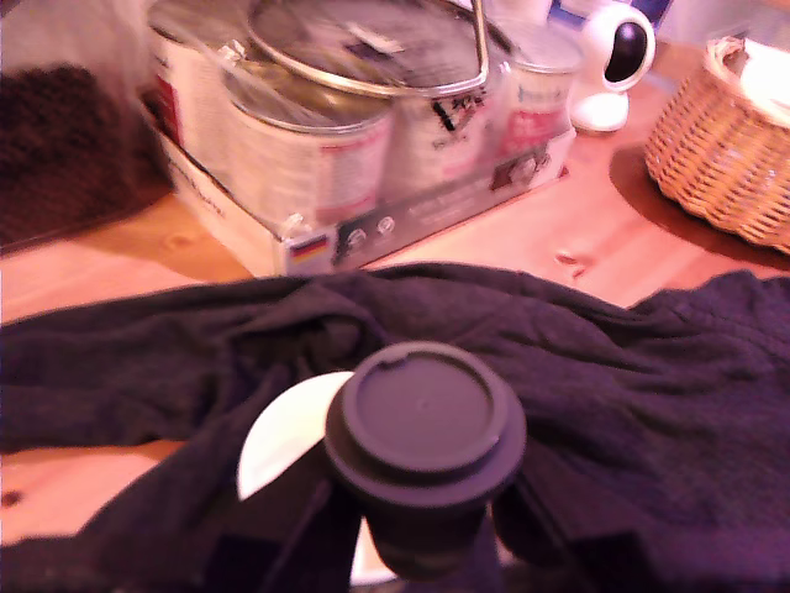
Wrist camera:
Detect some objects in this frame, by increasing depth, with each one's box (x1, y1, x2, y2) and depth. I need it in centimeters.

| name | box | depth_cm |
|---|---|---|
| white plate | [237, 372, 396, 586] | 21.6 |
| tin can | [225, 62, 393, 230] | 30.6 |
| dark shirt | [1, 264, 790, 592] | 31.2 |
| cardboard tray | [141, 99, 575, 277] | 34.5 |
| tin can | [148, 0, 244, 177] | 35.7 |
| tin can | [384, 46, 510, 201] | 37.1 |
| clear plastic bag | [2, 0, 151, 158] | 38.5 |
| tin can | [496, 21, 583, 156] | 40.8 |
| wicker basket | [646, 38, 790, 253] | 46.6 |
| white security camera | [570, 2, 655, 131] | 55.2 |

